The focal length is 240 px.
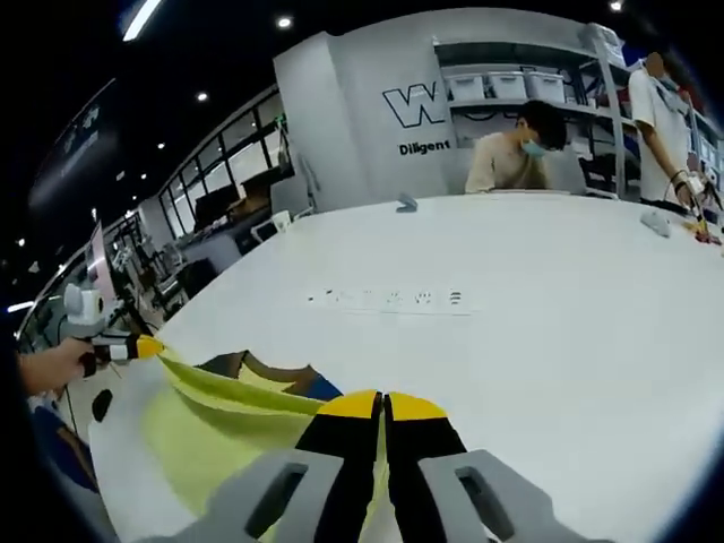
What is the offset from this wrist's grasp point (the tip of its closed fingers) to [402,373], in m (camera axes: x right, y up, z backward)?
(0.017, -0.037, -0.102)

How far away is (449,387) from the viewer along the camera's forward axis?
7.94 inches

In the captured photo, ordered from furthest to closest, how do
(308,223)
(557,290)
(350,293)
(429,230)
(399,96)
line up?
(399,96) > (308,223) > (429,230) > (350,293) > (557,290)

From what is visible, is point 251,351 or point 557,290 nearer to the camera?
point 557,290

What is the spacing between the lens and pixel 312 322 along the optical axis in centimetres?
34.0

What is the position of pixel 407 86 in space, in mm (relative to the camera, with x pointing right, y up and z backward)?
(341, 1977, -1781)

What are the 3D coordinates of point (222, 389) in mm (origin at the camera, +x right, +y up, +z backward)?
(-170, -119, -210)

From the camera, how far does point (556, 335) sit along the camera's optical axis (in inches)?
8.11

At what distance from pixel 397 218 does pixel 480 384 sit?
557mm

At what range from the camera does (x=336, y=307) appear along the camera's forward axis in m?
0.362

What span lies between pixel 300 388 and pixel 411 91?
2.612 m

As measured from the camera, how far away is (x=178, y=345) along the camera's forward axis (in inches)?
14.52

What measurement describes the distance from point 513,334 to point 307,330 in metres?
0.269

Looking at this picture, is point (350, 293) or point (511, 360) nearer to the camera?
point (511, 360)

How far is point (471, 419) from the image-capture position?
0.167 m

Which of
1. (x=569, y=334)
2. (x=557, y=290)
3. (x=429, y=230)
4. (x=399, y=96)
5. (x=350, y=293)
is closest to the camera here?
(x=569, y=334)

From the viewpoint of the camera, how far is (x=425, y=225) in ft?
1.873

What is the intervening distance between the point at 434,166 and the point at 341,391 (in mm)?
2437

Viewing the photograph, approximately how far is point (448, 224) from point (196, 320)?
649 millimetres

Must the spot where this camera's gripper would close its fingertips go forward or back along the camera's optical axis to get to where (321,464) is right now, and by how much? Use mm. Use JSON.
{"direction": "back", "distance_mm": 74}

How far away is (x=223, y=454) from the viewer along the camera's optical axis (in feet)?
0.524

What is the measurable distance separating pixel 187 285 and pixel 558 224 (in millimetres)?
2932

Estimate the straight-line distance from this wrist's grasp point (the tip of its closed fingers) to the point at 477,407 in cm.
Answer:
10.6

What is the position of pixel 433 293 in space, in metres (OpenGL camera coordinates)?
(0.085, -0.015, -0.332)

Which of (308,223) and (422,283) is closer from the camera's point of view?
(422,283)

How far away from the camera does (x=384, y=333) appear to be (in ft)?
0.948

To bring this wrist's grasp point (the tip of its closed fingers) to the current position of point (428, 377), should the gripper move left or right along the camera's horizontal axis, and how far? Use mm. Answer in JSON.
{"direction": "right", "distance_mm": 42}
